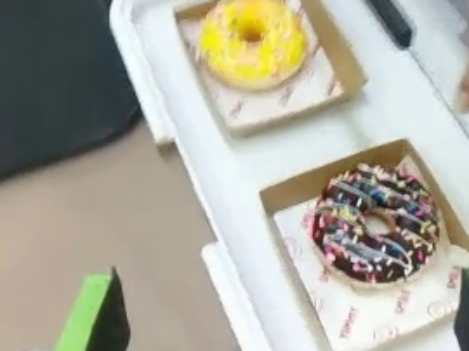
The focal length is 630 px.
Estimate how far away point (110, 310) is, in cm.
12.5
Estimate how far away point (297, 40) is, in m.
0.537
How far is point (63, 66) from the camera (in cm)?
56.2
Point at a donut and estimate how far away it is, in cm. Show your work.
Pixel: (388, 256)
Edges: (315, 205), (437, 245)
Apparent span = √((437 - 315)² + (245 - 205)²) = 128 px
Actual span ≈ 9.3 cm
Distance = focal length · actual span / apparent span = 630 · 9.3 / 128 = 45.8 cm
